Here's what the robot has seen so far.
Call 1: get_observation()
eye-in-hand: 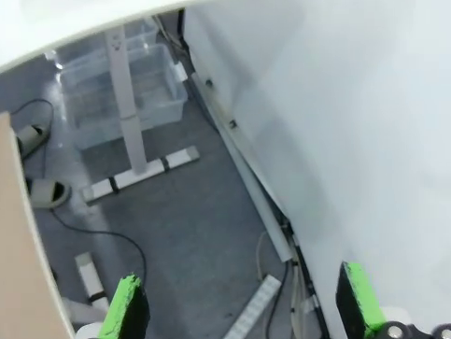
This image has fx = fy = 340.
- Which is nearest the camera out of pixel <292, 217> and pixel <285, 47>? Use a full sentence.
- Between pixel <292, 217> and pixel <285, 47>, the one that comes first in depth is pixel <285, 47>.
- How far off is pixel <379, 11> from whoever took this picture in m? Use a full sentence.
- The camera depth at pixel <379, 11> is 0.59 meters.
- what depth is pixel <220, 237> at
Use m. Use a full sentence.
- Relative to the camera, pixel <220, 237> sits at a depth of 1.33 meters.
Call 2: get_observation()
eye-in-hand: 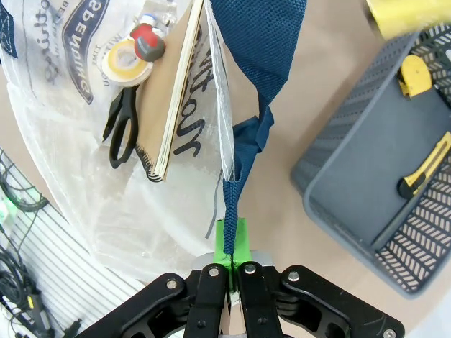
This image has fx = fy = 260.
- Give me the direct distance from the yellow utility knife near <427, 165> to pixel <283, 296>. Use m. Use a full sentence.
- Between the yellow utility knife near <427, 165> and pixel <283, 296>, the distance is 0.35 meters.
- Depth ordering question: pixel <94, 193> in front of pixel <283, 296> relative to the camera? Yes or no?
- No
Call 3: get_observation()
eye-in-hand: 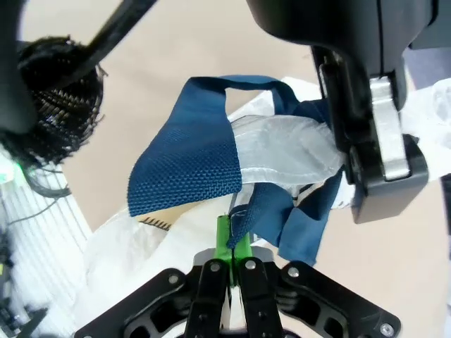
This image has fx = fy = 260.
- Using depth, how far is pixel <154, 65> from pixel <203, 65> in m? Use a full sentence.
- Pixel <154, 65> and pixel <203, 65> sit about 0.06 meters from each other.
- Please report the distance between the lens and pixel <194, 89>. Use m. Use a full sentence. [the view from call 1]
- The camera's distance to pixel <194, 89> comes out to 1.67 meters.
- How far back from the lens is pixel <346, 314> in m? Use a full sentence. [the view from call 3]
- Relative to the camera, pixel <346, 314> sits at a depth of 0.07 meters.
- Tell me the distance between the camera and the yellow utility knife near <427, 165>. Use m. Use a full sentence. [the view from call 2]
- The image puts the yellow utility knife near <427, 165> at a depth of 0.30 meters.
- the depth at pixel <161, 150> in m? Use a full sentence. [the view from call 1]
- The camera's distance to pixel <161, 150> comes out to 1.50 meters.
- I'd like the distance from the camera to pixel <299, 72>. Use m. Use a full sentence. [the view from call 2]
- The estimated depth of pixel <299, 72> from the camera is 0.34 meters.
